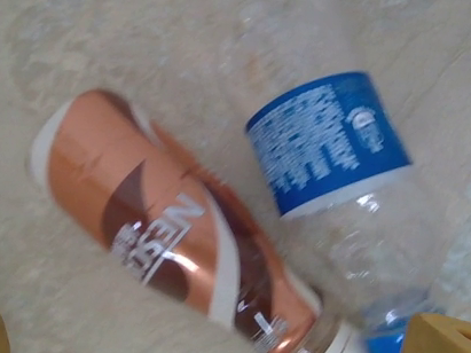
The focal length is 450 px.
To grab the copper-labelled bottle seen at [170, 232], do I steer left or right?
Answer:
Left.
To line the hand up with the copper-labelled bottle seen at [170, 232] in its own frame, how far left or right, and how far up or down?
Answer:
0.5 inches to the left, 1.1 inches down.
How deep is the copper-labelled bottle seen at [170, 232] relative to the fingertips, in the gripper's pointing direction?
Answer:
About 3.1 inches.
